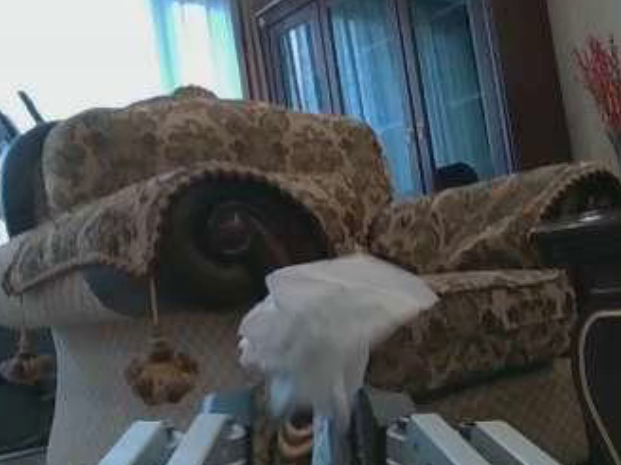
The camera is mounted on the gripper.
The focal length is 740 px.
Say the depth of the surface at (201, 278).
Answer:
approximately 104 centimetres
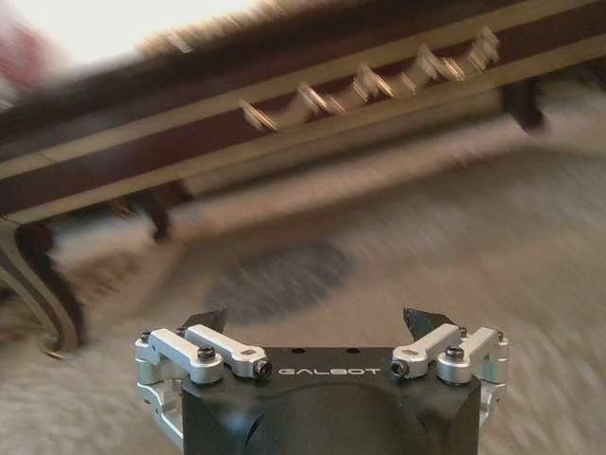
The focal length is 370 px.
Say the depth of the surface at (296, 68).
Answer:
approximately 60 centimetres
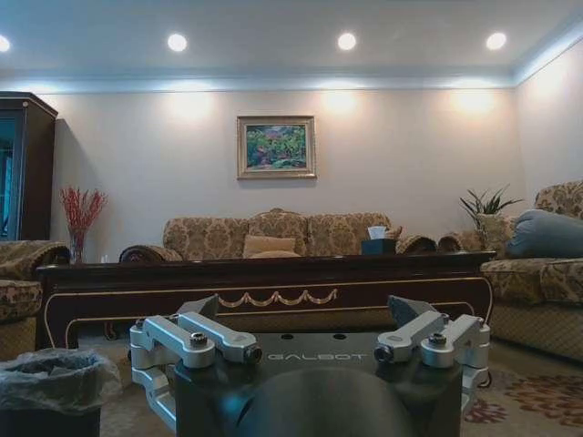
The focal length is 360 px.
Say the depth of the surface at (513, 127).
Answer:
approximately 384 centimetres
